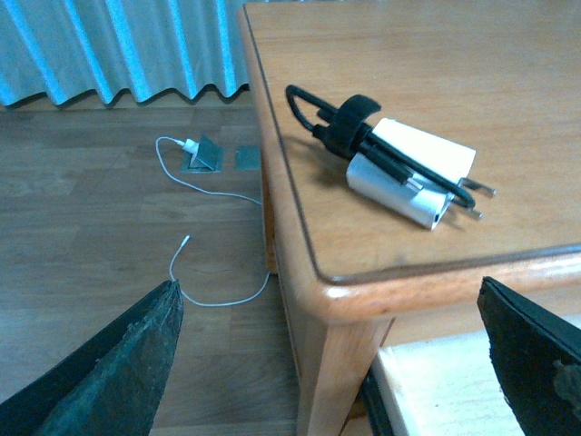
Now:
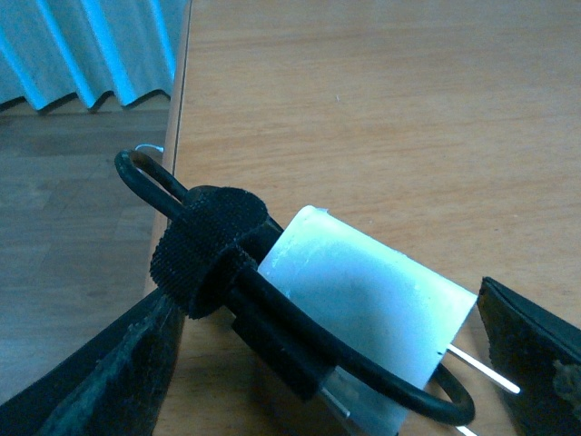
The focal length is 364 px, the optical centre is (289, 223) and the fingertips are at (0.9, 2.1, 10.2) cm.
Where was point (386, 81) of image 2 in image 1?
[407, 67]
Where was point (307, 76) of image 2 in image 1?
[350, 63]
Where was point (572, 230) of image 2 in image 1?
[530, 151]
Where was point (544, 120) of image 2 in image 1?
[515, 93]
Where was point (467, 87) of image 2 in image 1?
[463, 72]
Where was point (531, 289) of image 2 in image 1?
[503, 177]
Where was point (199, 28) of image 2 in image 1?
[259, 28]
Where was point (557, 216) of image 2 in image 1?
[521, 144]
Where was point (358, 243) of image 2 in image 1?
[416, 132]
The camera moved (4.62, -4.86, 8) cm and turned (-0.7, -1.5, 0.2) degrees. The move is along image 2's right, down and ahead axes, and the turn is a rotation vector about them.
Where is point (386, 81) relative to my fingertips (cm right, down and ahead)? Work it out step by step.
Match in image 1: (407, 67)
Lens distortion: small
Corrected for the turn = (407, 67) rotated by (0.7, 1.5, -0.2) degrees = (418, 60)
Parallax in x = 418 - 386 = 32 px
Pixels from centre = 418 - 289 = 129 px
Depth = (focal length * move right - pixels from centre * move ahead) / parallax = (364 * 4.62 - 129 * 8) / 32 = (1681.68 - 1032) / 32 = 649.68 / 32 = 20.3 cm
Right of the camera = (x - centre x) * depth / focal length = (386 - 289) * 20.3 / 364 = 5.4 cm
Down from the camera = (y - centre y) * depth / focal length = (81 - 223) * 20.3 / 364 = -7.9 cm
Offset = (right, down, depth) - fingertips = (5.4, -7.9, 20.3) - (0.9, 2.1, 10.2) = (4.5, -10.0, 10.1) cm
Between the fingers? no
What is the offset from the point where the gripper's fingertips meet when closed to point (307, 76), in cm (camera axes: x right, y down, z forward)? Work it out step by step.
Match in image 1: (350, 63)
Lens distortion: small
Corrected for the turn = (350, 63) rotated by (0.7, 1.5, -0.2) degrees = (360, 57)
Parallax in x = 360 - 307 = 53 px
Pixels from centre = 360 - 289 = 71 px
Depth = (focal length * move right - pixels from centre * move ahead) / parallax = (364 * 4.62 - 71 * 8) / 53 = (1681.68 - 568) / 53 = 1113.68 / 53 = 21.0 cm
Right of the camera = (x - centre x) * depth / focal length = (307 - 289) * 21.0 / 364 = 1.0 cm
Down from the camera = (y - centre y) * depth / focal length = (76 - 223) * 21.0 / 364 = -8.5 cm
Offset = (right, down, depth) - fingertips = (1.0, -8.5, 21.0) - (0.9, 2.1, 10.2) = (0.1, -10.6, 10.8) cm
Between the fingers? no
